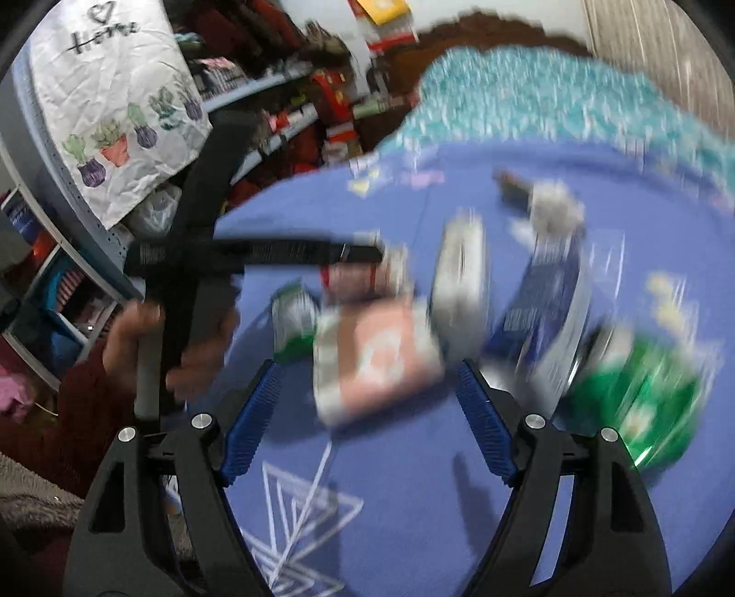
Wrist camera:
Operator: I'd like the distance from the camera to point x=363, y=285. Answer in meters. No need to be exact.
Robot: Around 0.19 meters.
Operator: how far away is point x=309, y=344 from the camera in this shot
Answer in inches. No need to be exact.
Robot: Around 9 inches.
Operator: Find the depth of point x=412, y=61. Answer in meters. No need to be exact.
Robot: Around 1.50 meters.
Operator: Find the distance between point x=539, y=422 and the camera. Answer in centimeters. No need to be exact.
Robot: Around 7 centimeters.
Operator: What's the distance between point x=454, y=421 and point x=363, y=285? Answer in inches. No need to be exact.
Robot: Around 4 inches.
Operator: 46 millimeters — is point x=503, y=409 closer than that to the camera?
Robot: No.
